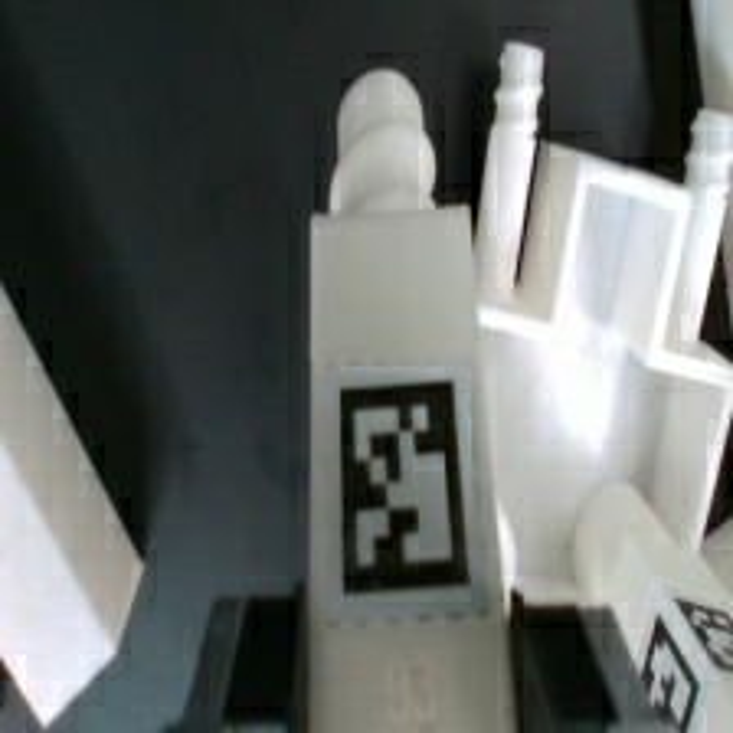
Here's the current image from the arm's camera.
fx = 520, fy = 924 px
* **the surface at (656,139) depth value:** 191 mm
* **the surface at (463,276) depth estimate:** 81 mm
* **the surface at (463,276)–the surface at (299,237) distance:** 113 mm
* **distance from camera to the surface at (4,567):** 163 mm
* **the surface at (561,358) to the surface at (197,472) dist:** 141 mm
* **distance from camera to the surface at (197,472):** 197 mm
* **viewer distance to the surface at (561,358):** 199 mm
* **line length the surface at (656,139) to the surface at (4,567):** 237 mm
